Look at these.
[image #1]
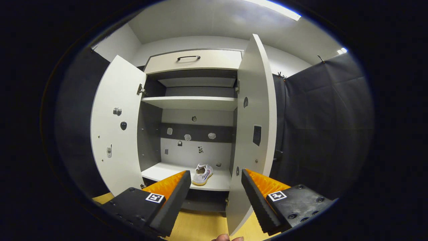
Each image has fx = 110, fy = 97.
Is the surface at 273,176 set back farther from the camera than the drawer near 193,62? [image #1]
Yes
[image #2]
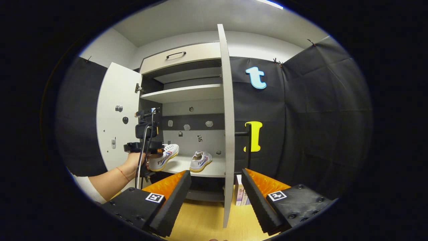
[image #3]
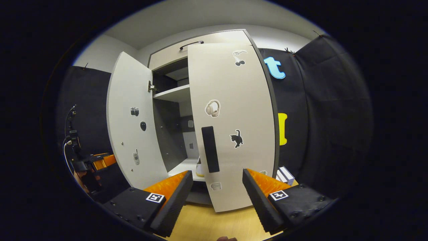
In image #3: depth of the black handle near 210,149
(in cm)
Approximately 32.2 cm
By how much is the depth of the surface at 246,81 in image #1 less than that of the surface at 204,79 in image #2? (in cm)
43.0 cm
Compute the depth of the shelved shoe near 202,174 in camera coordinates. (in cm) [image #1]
Approximately 45.6 cm
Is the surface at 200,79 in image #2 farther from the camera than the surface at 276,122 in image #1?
Yes
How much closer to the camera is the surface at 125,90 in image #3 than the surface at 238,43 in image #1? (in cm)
77.1 cm
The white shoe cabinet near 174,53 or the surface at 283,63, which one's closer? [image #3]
The white shoe cabinet near 174,53
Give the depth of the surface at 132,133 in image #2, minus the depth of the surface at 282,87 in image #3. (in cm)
-35.3 cm
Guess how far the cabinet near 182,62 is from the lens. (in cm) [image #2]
Approximately 44.1 cm
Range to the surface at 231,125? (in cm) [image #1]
Approximately 70.5 cm
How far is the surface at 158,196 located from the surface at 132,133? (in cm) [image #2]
Approximately 52.9 cm
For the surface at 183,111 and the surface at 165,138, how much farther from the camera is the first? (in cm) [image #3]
Approximately 20.0 cm
